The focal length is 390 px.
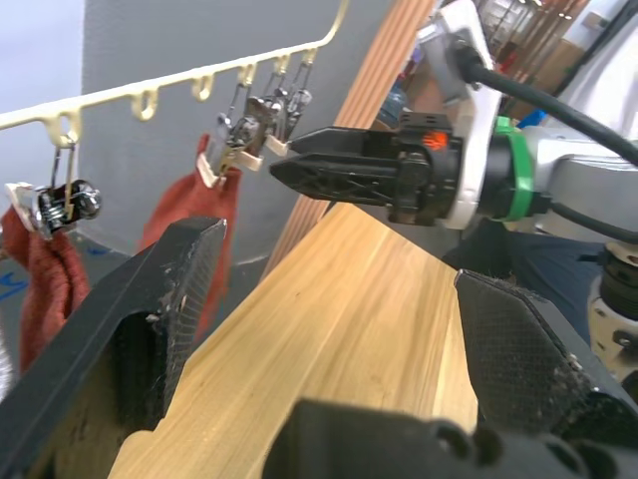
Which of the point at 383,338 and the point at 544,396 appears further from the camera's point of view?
the point at 383,338

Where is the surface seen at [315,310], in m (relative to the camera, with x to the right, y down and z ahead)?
(-0.008, 0.080, 0.461)

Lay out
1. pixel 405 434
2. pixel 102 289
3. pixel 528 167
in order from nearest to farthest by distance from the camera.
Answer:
pixel 405 434, pixel 102 289, pixel 528 167

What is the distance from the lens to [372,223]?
61.4cm

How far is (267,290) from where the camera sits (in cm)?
47.0

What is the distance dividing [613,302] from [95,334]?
0.33m

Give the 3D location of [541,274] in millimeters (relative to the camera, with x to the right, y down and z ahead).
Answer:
(406, 61, 729)

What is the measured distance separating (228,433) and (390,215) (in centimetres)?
24.0

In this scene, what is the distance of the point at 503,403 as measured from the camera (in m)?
0.08

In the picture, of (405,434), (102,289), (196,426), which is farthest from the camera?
(196,426)

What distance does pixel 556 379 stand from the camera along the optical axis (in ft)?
0.22

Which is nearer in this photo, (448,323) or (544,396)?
(544,396)

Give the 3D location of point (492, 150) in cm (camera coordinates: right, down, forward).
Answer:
(9.0, -4.9, 20.8)

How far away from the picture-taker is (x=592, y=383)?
0.06 m

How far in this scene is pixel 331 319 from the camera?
455mm

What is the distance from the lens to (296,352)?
41.1cm

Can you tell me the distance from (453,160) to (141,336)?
18.1 cm

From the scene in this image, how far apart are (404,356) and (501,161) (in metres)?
0.28

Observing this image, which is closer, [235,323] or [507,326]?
[507,326]

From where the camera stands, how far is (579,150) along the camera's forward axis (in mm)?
208

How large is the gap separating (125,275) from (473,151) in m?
0.18

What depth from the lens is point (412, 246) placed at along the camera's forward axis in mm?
589

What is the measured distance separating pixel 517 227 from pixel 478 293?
161 millimetres
